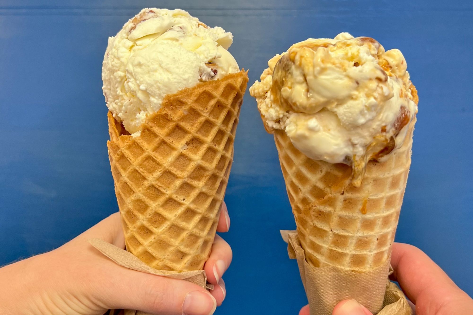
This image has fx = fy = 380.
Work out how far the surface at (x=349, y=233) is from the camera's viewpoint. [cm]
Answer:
18.7
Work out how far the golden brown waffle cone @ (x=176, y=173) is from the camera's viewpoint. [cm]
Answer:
20.1
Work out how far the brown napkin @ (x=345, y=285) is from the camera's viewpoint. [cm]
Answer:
19.7
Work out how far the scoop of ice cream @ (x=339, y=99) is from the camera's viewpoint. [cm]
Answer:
15.6
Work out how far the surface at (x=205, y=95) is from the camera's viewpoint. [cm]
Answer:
19.7
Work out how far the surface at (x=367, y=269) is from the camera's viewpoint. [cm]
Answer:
19.5
